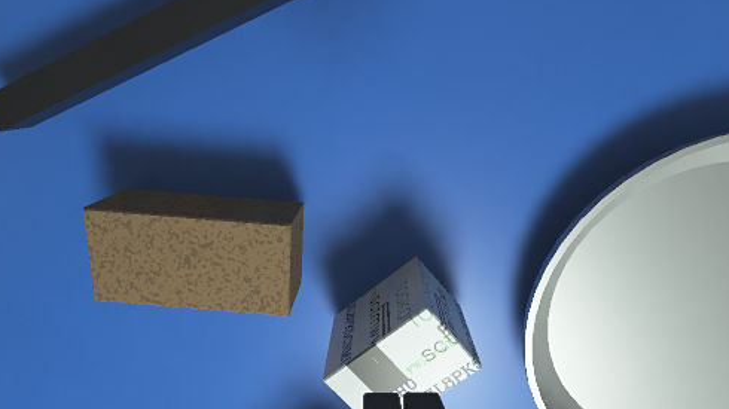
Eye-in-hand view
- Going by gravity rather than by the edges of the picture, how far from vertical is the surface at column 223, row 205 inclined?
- about 0°
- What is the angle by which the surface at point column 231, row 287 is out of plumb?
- about 90°
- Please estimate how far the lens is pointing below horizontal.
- about 73°
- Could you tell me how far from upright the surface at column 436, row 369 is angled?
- about 90°
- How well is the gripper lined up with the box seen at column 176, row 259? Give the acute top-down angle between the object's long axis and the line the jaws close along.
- about 4°
